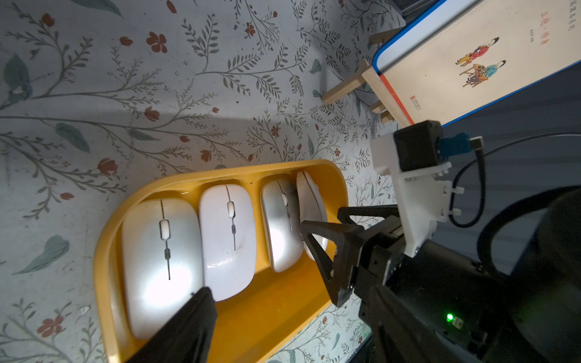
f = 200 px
Gripper needs to face the shallow yellow plastic storage box seen at column 263, row 315. What's the shift across and up/down? Reply in plain English. -> Correction is 29 millimetres to the left and 136 millimetres down.
how far to the grey mouse seen at column 279, row 197 from the fingertips
Reply in plain English. -> About 153 millimetres straight-line.
How far does the arm still need to advance before the fingertips are even with the shallow yellow plastic storage box seen at column 263, row 315? Reply in plain English. -> Roughly 75 millimetres ahead of the tips.
